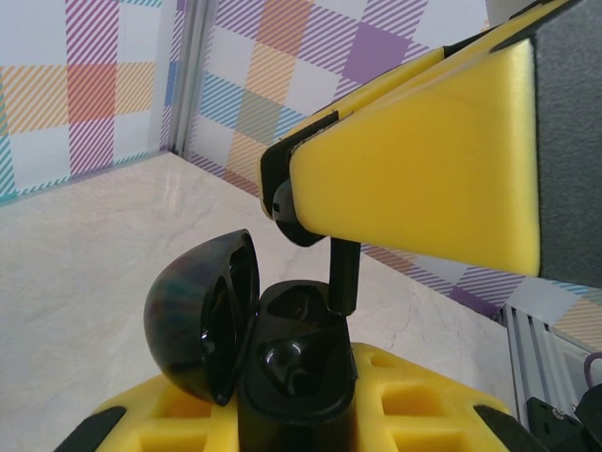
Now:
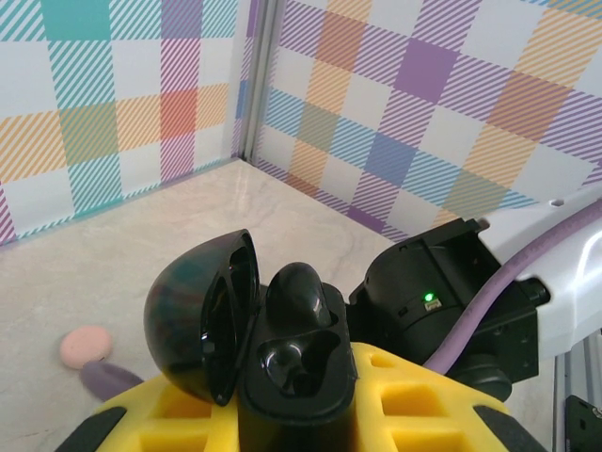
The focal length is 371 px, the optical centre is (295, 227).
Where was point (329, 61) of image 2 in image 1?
[272, 44]
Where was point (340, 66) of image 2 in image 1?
[284, 50]
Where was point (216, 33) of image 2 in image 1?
[139, 0]
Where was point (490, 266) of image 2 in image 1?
moved
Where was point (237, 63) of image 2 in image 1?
[166, 40]
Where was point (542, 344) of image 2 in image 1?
moved
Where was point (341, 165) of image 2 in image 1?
hidden
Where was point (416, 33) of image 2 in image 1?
[366, 17]
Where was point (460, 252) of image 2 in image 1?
moved
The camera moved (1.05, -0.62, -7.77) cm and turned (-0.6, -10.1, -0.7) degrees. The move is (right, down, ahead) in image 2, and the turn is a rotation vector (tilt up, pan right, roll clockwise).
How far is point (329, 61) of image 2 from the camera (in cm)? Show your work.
Match in image 1: (272, 44)
Lens distortion: small
Without the rotation = (272, 44) rotated by (0.6, 10.1, 0.7) degrees = (340, 38)
Shift in y = 38 - 61 = -23 px
Pixels from centre = 38 - 227 = -189 px
Depth = (focal length × move down - pixels from centre × move ahead) / shift = (371 × (-0.62) - (-189) × (-7.77)) / (-23) = (-230.02 - 1468.53) / (-23) = -1698.55 / (-23) = 73.8 cm
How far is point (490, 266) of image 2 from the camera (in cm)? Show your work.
Match in image 1: it moved, so can't triangulate
Estimated depth ≈ 17.1 cm
